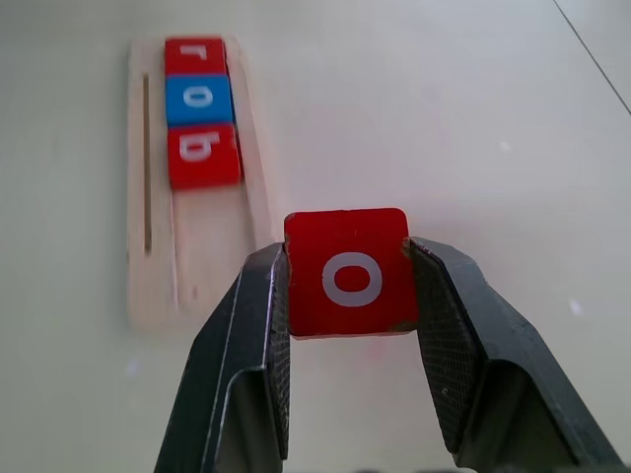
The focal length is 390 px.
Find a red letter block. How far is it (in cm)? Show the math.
Position in the image: (351, 278)
Endpoints: (347, 211), (354, 334)
Span in the image = √((354 − 347)² + (334 − 211)²) = 123 px
True span ≈ 3.1 cm
Distance from the camera = focal length × true span ÷ span in the image = 390 × 3.1 ÷ 123 = 9.8 cm
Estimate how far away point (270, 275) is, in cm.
8.2
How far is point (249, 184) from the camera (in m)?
0.176
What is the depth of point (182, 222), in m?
0.167
